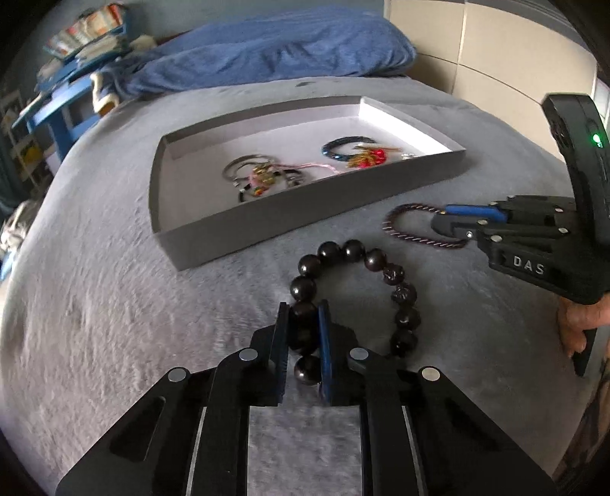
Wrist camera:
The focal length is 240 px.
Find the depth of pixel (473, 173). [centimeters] It's about 22.9 centimeters away.
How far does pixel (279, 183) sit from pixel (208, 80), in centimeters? Best guess: 80.6 centimeters.
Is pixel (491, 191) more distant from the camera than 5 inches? yes
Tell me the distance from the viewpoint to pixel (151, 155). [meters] It's roughly 0.260 meters from the lens.
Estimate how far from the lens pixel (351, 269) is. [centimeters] Pixel (351, 269) sits about 13.8 centimeters away.
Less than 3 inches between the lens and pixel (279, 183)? no
